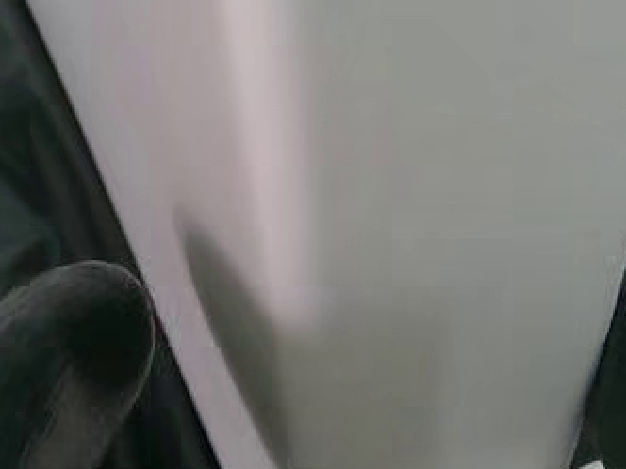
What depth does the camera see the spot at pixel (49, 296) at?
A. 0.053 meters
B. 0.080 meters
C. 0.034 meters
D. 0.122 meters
B.
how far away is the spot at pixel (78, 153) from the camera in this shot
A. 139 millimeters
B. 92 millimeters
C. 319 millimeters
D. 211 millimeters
C.
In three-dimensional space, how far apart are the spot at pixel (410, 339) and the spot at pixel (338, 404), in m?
0.010 meters
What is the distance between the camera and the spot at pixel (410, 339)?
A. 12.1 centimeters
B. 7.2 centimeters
B.
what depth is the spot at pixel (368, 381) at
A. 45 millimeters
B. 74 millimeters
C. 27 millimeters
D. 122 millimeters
B.
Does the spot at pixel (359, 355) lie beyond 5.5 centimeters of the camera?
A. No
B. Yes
B.
